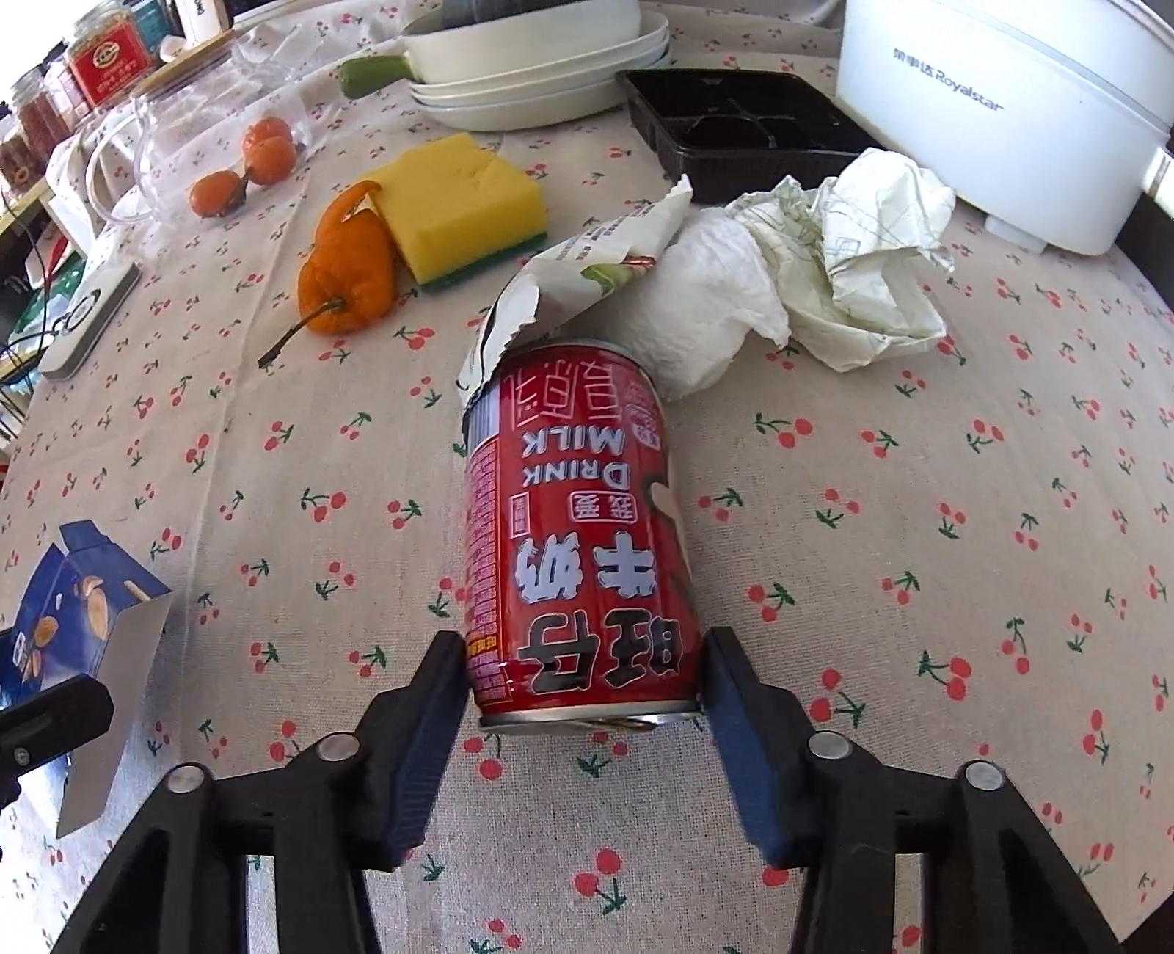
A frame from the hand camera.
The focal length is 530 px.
Does the width of the red milk can near 584,544 exceed 30 millimeters? yes
Taking depth into account, what's the distance between the orange pepper near 345,272 and the yellow sponge near 463,199, in millimetres? 56 millimeters
What's the range from the camera to the torn snack wrapper near 588,272, in millimetres? 126 millimeters
What is the direct line distance between the red milk can near 584,544 and the black plastic tray near 742,133, in millimetres? 230 millimeters
